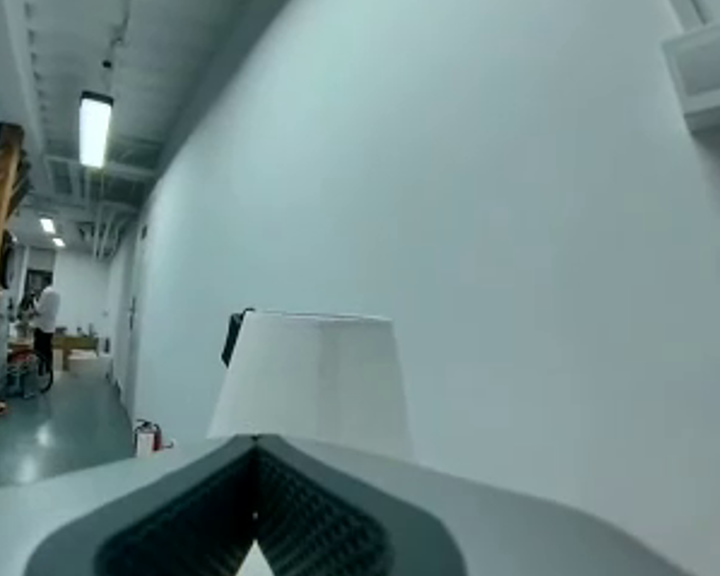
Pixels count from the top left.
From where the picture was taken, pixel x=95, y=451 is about 187.3 centimetres away.
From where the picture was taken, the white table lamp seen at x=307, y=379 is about 27.0 centimetres away.
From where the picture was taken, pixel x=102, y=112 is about 166.0 centimetres away.
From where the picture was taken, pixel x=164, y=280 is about 194.7 centimetres away.
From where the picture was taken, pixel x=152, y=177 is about 286.1 centimetres away.
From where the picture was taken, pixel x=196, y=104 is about 190.6 centimetres away.
